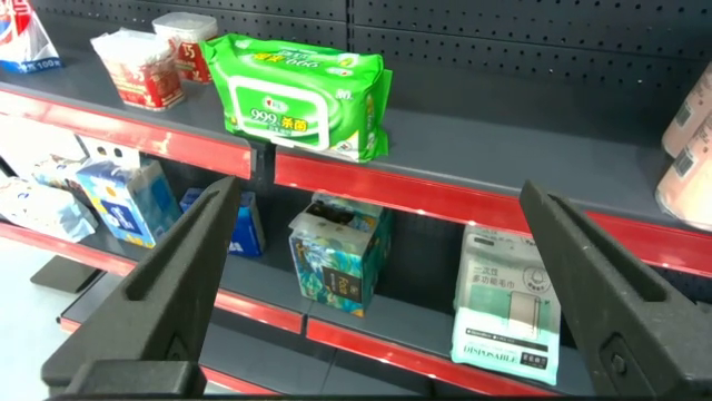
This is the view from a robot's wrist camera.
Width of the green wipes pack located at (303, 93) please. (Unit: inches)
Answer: 4.4
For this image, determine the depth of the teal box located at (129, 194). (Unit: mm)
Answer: 724
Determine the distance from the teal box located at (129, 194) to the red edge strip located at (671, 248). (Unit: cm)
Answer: 83.9
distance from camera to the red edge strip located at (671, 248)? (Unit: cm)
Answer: 34.8
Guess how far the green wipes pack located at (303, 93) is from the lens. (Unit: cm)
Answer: 36.2
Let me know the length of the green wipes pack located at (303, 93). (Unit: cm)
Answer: 18.5
